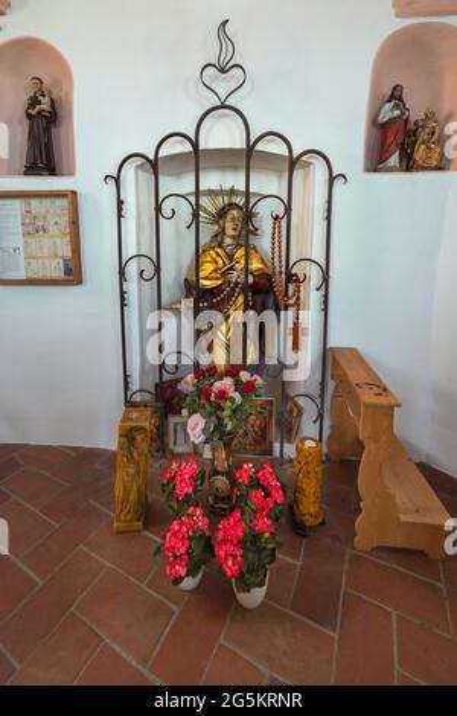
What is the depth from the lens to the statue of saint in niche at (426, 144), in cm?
177.6
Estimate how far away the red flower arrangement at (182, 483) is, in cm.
127.4
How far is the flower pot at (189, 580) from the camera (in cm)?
124.3
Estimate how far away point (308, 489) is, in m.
1.546
